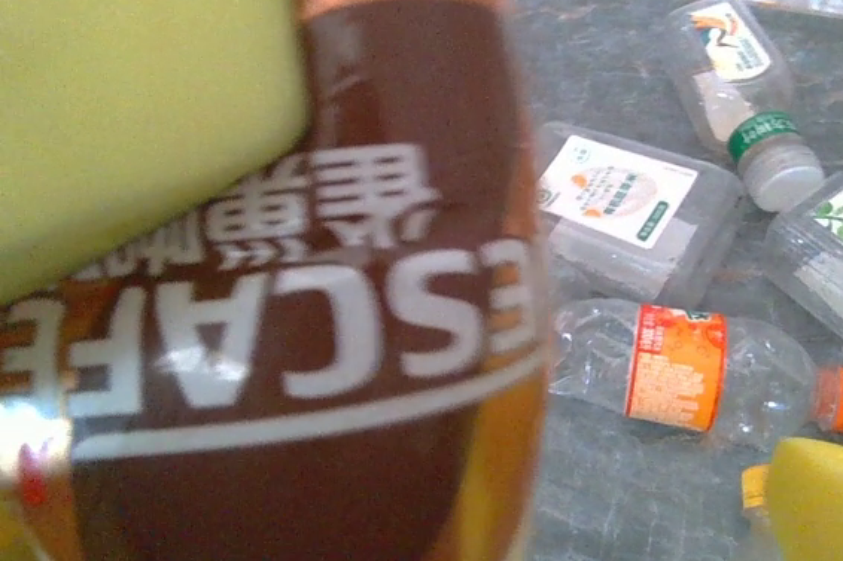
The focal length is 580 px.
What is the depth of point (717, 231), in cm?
31.6
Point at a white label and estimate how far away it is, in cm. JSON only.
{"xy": [620, 192], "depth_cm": 34.3}
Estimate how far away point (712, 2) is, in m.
0.40
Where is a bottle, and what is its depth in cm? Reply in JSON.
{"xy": [730, 378], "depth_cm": 26.7}
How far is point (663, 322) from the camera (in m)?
0.28
